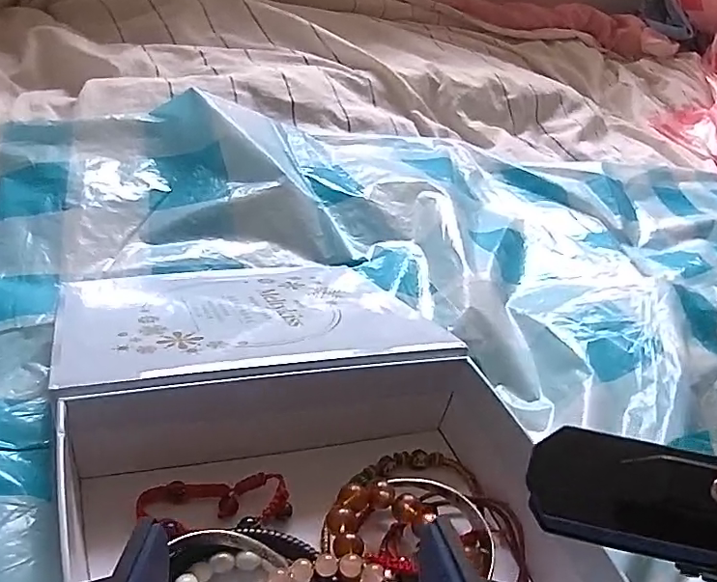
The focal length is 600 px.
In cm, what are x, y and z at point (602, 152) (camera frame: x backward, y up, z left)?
(-69.4, 18.0, -30.7)

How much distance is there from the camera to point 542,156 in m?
0.65

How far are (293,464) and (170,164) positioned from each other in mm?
259

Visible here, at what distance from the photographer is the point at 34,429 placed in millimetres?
226

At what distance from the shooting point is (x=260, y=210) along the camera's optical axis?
15.66 inches

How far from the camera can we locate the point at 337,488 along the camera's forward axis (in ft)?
0.80

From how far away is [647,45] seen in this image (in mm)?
1026

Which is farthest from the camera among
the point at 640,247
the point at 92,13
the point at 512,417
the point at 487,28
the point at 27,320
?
the point at 487,28

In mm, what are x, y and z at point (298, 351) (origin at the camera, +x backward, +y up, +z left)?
(-249, -25, 25)

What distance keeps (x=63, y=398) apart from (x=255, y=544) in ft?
0.29

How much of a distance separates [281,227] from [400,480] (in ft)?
0.68

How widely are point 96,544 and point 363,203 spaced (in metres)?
0.31

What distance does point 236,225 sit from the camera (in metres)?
0.39

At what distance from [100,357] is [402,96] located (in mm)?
493

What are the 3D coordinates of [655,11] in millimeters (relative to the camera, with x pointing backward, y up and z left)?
(-1112, 646, -672)

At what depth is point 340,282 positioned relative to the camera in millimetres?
352

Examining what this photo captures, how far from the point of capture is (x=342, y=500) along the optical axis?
23.2 cm

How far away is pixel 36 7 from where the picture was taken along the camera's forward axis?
709 millimetres

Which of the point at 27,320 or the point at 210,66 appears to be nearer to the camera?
the point at 27,320

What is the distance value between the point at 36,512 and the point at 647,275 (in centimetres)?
40.0

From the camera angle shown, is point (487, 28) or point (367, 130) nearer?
point (367, 130)

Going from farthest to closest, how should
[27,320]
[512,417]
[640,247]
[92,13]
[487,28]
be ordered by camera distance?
[487,28] → [92,13] → [640,247] → [27,320] → [512,417]

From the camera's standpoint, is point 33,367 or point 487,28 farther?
point 487,28
